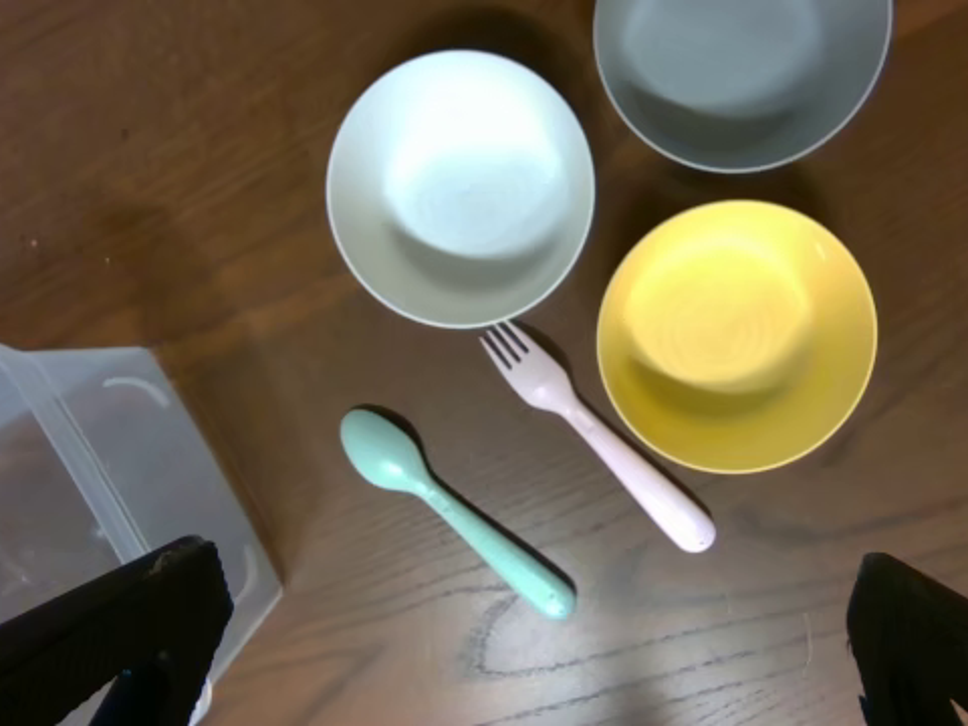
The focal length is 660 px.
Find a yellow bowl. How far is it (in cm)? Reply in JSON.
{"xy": [739, 305], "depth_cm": 32.3}
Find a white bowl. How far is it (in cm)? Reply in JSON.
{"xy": [460, 162], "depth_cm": 32.9}
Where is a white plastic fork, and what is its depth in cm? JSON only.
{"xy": [531, 372], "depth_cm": 33.3}
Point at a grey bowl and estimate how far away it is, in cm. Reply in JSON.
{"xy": [739, 77], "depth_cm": 31.0}
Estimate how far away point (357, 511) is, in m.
0.36
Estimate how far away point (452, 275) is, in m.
0.33
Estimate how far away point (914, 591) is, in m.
0.08
